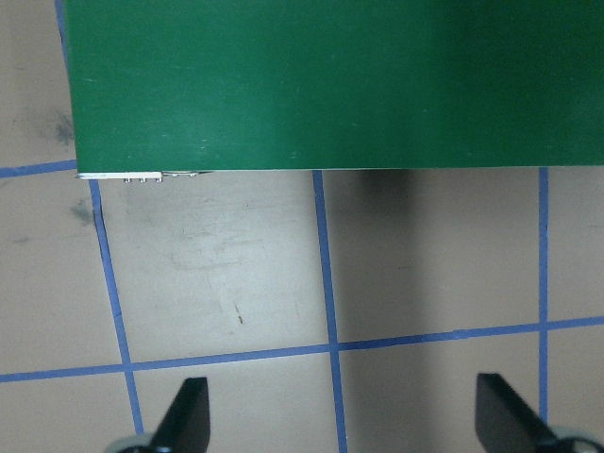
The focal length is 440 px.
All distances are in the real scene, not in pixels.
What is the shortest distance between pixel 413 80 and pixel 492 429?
31.9cm

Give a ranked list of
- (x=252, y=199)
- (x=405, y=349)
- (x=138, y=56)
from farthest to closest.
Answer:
(x=405, y=349), (x=252, y=199), (x=138, y=56)

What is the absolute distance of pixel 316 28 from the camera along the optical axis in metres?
0.378

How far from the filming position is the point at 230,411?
0.518m

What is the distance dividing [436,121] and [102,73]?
29.8 centimetres

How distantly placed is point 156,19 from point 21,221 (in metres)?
0.272

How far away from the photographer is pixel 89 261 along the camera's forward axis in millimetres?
486

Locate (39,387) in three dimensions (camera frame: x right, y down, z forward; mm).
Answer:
(-315, 191, 512)

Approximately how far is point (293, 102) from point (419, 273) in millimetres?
237

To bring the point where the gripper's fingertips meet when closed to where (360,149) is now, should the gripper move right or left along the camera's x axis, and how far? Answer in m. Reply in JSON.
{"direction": "right", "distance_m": 0.037}

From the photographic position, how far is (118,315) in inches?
19.57

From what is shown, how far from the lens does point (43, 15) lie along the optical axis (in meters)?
0.440

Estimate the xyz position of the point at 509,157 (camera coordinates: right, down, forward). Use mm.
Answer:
(184, -62, 396)

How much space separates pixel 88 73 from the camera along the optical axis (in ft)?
1.253

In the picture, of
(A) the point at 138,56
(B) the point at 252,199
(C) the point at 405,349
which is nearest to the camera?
(A) the point at 138,56

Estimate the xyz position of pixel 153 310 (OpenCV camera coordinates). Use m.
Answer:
(-0.174, 0.097, 0.496)

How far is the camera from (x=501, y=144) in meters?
0.394

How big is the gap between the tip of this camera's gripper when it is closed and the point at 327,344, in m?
0.353

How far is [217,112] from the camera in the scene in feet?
1.272

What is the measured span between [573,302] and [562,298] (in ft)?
0.044

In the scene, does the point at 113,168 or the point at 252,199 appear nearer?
the point at 113,168

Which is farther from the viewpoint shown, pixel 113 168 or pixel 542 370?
pixel 542 370

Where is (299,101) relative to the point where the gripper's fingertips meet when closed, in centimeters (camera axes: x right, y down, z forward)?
(-1.8, -16.9, 22.6)

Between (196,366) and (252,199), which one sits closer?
(252,199)

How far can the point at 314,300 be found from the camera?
49.5 centimetres

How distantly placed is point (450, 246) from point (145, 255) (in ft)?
1.111

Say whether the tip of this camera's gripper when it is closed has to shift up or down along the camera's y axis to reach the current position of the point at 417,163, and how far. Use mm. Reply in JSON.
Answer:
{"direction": "up", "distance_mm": 114}
